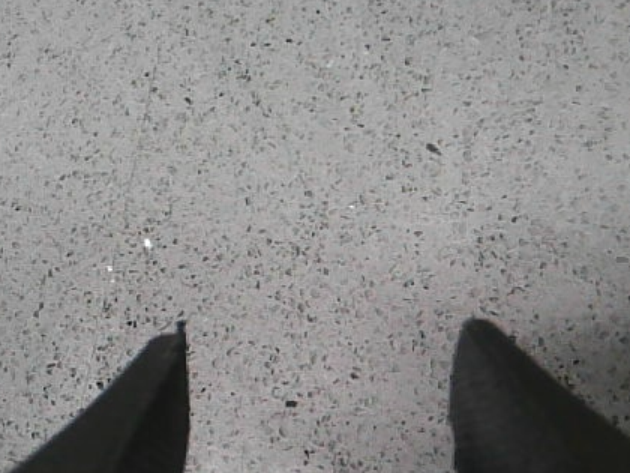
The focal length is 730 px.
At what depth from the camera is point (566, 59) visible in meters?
0.272

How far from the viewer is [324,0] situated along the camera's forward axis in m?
0.305

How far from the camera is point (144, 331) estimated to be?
281 mm

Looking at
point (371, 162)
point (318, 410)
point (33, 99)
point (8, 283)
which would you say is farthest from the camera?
point (33, 99)

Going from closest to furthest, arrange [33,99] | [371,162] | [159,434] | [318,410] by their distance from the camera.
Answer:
[159,434] → [318,410] → [371,162] → [33,99]

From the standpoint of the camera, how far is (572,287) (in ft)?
0.816

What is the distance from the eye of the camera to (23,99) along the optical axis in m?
0.327

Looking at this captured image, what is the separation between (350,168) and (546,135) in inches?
2.88

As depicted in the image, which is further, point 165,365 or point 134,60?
point 134,60

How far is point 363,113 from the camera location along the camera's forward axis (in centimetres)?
28.5

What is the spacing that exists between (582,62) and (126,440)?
238 mm

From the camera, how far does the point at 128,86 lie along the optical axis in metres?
0.315

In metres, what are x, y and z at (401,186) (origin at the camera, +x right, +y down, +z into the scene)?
(0.032, -0.019, 0.273)

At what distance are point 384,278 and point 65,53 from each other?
0.180 meters

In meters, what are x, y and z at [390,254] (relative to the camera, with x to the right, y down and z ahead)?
(0.027, 0.006, 0.267)

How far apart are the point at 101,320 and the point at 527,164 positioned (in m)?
0.170

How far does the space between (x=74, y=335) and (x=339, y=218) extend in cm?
11.1

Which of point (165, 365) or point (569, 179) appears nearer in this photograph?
point (165, 365)

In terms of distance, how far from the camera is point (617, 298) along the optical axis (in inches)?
9.63

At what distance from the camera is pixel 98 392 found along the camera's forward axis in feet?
0.912

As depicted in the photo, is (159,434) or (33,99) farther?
(33,99)

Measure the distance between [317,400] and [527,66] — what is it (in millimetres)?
145

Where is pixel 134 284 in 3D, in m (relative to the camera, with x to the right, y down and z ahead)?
(-0.070, 0.018, 0.287)
